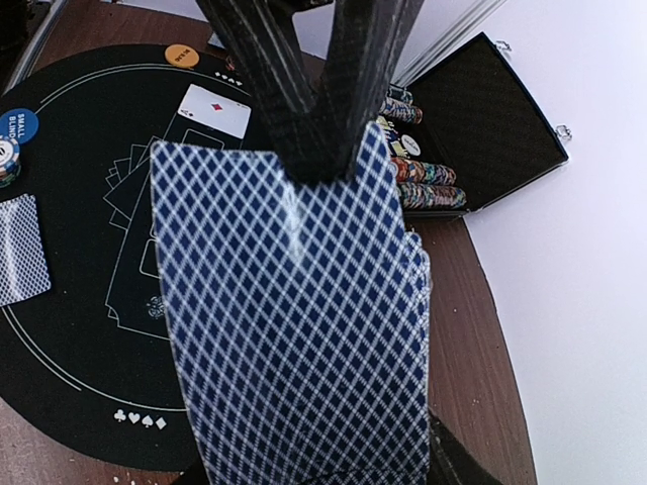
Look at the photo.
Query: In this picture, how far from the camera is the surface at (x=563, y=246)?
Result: ~475 millimeters.
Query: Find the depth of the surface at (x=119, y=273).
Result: ~245 millimeters.
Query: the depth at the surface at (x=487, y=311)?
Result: ~537 millimeters.
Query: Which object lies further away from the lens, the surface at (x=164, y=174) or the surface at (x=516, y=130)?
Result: The surface at (x=516, y=130).
